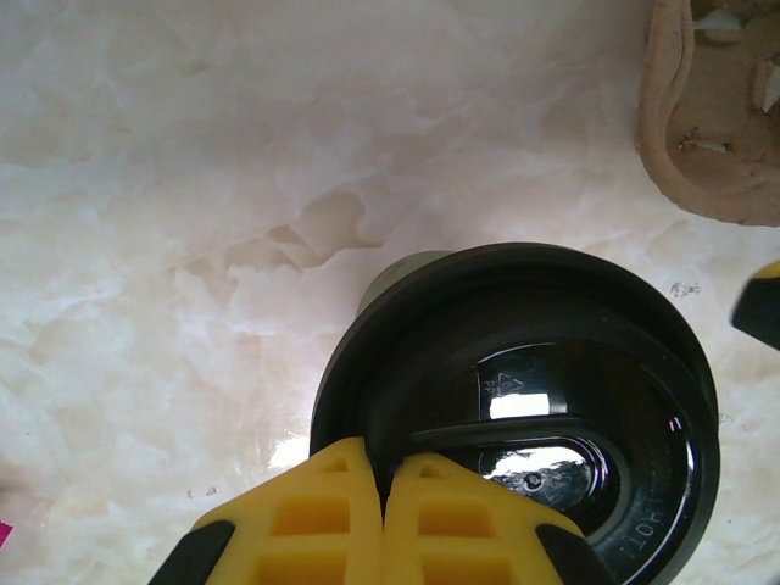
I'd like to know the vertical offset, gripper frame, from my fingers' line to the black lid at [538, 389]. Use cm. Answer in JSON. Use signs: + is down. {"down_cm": -1.4}
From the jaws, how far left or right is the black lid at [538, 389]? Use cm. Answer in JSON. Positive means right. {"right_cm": 3.0}
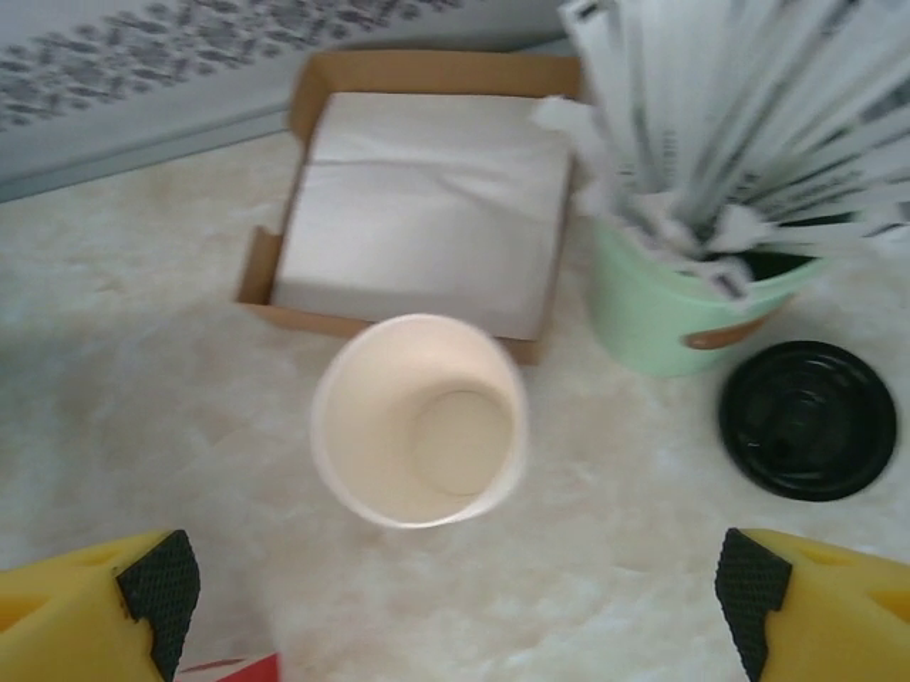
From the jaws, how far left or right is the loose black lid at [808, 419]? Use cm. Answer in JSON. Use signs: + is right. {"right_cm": 20.7}
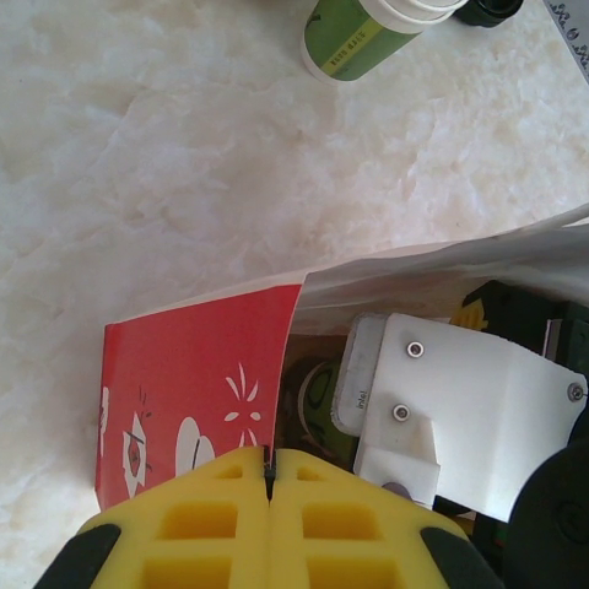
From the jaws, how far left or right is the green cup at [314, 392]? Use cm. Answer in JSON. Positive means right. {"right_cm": 2.8}
